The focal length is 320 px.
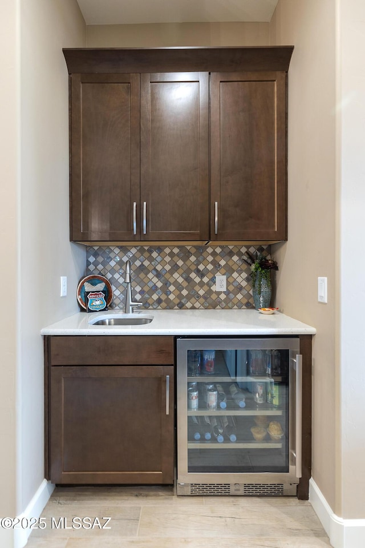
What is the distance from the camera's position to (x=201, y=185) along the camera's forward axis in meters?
2.03

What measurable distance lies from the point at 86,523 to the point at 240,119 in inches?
92.8

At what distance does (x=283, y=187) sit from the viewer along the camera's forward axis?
6.68 ft

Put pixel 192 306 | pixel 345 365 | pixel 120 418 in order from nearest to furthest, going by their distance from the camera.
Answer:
pixel 345 365, pixel 120 418, pixel 192 306

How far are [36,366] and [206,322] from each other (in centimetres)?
92

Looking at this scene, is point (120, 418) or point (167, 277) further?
point (167, 277)

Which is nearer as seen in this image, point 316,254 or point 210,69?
point 316,254

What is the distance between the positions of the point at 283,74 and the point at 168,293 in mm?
1619

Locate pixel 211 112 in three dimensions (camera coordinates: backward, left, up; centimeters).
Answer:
(-202, -18, 101)

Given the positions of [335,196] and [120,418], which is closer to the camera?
[335,196]

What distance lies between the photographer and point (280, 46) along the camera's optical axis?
6.32 ft

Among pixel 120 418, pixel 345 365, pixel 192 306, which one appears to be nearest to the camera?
pixel 345 365

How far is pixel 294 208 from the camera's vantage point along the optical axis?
1929mm

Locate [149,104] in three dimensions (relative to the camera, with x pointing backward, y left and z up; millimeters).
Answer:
(-2023, 210, 1067)

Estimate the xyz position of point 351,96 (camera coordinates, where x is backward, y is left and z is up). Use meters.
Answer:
(-1.38, -0.72, 0.76)

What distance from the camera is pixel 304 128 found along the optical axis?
175 cm

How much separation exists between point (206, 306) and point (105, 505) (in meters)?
1.33

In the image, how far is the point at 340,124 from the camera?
4.54 ft

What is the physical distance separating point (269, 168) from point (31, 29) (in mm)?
1451

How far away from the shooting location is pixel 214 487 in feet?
5.57

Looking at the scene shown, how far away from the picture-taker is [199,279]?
2393 millimetres

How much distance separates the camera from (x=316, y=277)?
160cm

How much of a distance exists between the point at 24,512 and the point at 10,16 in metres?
2.17
